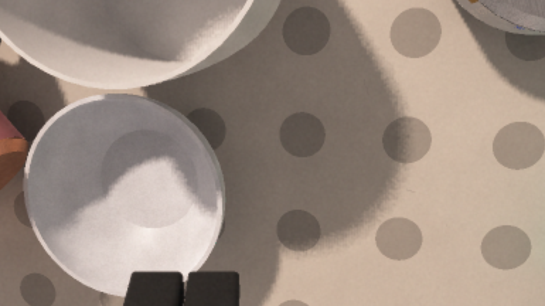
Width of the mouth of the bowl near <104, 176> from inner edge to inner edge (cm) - 8.7cm
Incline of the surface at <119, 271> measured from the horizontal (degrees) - 69 deg
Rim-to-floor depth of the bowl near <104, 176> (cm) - 3.2cm
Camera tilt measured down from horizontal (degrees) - 76 deg
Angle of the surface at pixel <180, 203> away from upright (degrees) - 90 deg
